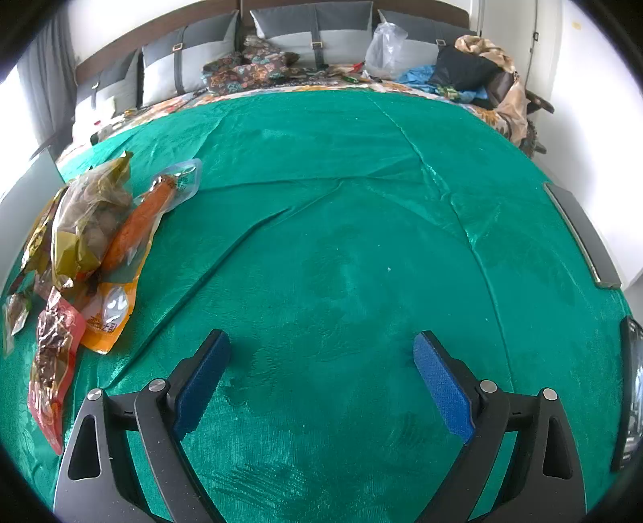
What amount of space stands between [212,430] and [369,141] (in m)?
0.276

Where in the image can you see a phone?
(631, 394)

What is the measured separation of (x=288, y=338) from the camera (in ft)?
0.369

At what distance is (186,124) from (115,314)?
35.1 cm

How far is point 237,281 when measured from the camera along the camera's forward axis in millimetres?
132

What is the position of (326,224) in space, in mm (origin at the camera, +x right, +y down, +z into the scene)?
(6, -27, 158)

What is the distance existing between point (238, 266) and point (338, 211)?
0.076 meters

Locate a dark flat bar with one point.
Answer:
(582,237)

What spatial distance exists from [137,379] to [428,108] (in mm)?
525

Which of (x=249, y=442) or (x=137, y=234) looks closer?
(x=249, y=442)

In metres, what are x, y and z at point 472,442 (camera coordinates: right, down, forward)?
(0.040, 0.046, 0.042)

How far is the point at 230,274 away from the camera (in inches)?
5.34

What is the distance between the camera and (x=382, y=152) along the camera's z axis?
0.221m

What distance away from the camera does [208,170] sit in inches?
8.24

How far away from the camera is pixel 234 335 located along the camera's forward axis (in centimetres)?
11.3

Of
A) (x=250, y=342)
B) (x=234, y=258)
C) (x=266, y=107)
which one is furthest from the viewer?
(x=266, y=107)

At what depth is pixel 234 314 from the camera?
0.394ft

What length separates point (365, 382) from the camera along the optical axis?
9.9 cm

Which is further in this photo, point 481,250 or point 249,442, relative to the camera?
point 481,250
